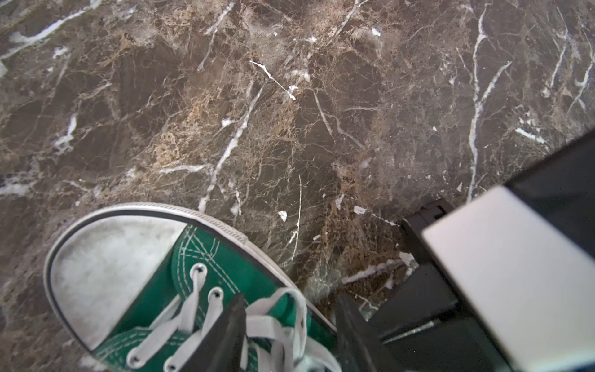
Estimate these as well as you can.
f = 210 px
Prompt: For the sneaker @ (147,266), what's the left/right correction for the gripper?
A: right by 77 mm B: left by 77 mm
Response: B

Prompt: Along the direction of approach, how far does the sneaker @ (147,266) lie ahead of the tips?
A: 52 mm B: 24 mm
Response: B

